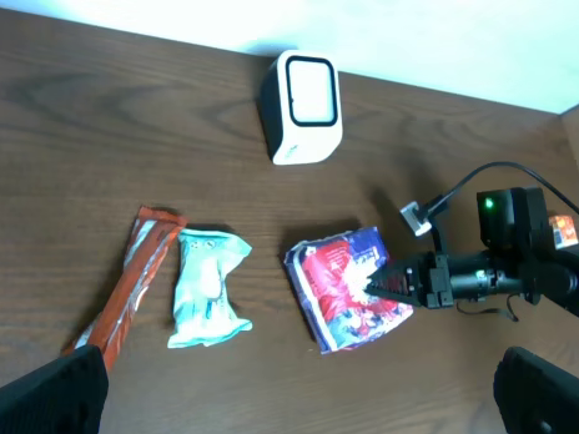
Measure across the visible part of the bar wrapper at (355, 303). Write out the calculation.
Physical size ≈ 12.9 cm
Edges: (327, 238), (371, 341)
Size in the image = √((371 - 327)² + (341 - 238)²) = 112 px
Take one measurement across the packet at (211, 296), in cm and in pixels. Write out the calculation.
Physical size ≈ 11.4 cm
Edges: (209, 344), (215, 232)
Size in the image = √((215 - 209)² + (344 - 232)²) = 112 px
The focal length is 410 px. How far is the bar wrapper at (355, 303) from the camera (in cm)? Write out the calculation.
Depth = focal length · physical size / size in the image = 410 · 12.9 / 112 = 47.2 cm
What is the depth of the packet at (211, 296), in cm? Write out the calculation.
Depth = focal length · physical size / size in the image = 410 · 11.4 / 112 = 41.7 cm
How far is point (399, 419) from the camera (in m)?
0.512
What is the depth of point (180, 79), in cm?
50.0
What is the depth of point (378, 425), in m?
0.495
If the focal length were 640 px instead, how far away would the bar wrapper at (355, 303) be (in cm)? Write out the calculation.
Depth = focal length · physical size / size in the image = 640 · 12.9 / 112 = 73.7 cm
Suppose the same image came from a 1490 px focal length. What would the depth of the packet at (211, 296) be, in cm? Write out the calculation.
Depth = focal length · physical size / size in the image = 1490 · 11.4 / 112 = 151.7 cm
